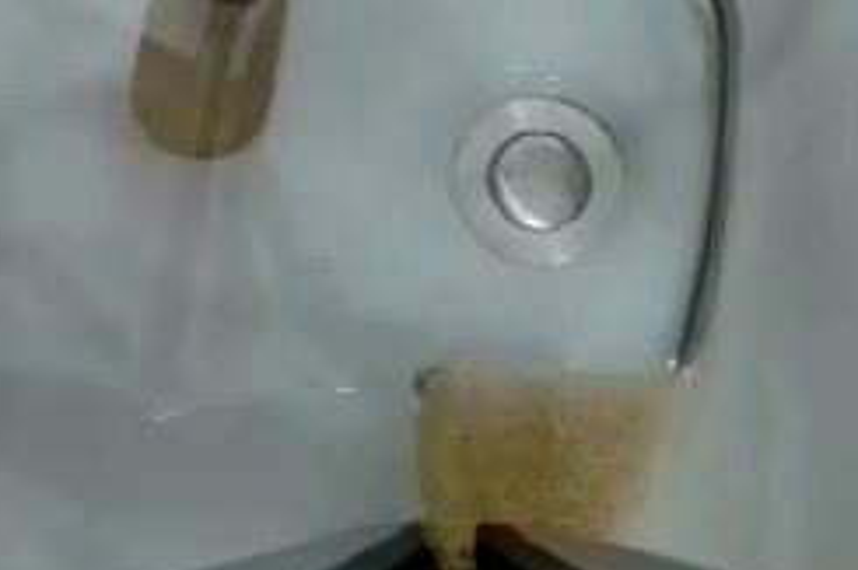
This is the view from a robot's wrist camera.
width across the round metal drain (inches): 2.3
the round metal drain depth from viewpoint (inches): 7.0
